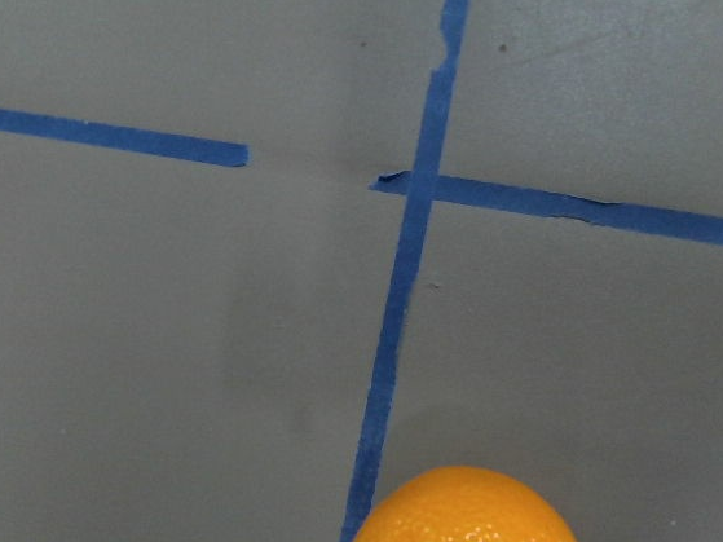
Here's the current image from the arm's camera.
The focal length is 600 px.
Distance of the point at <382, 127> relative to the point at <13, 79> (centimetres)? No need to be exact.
17 centimetres

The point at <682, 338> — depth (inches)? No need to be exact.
8 inches

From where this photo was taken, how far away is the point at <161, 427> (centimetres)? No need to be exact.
24 centimetres

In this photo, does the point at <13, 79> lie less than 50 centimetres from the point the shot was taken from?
yes

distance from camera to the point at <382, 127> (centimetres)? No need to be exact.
24 centimetres

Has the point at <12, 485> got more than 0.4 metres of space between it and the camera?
no

